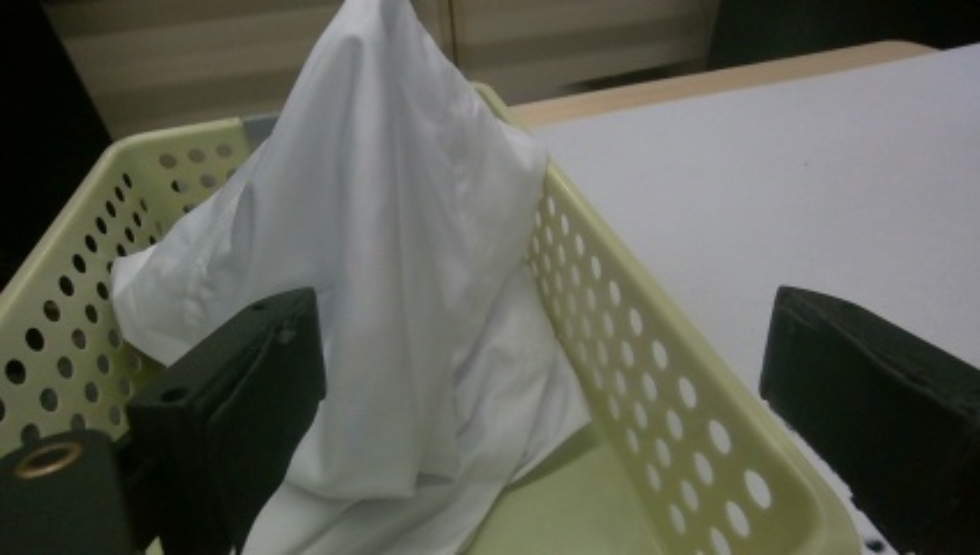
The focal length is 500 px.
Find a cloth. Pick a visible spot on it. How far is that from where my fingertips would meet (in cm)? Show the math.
Where the fingertips would meet: pixel (537, 306), depth ≈ 11.2 cm
Cloth: pixel (394, 287), depth ≈ 15.2 cm
Ahead = object depth - fingertip depth = 15.2 - 11.2 = 4.0 cm
Right of the fingertips ≈ -4.0 cm
Down from the fingertips ≈ -0.3 cm
Distance = sqrt(ahead^2 + right^2 + down^2) = sqrt(4.0^2 + (-4.0)^2 + (-0.3)^2) = 5.7 cm
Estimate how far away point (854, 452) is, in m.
0.073
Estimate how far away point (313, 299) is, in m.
0.090
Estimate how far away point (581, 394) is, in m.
0.211
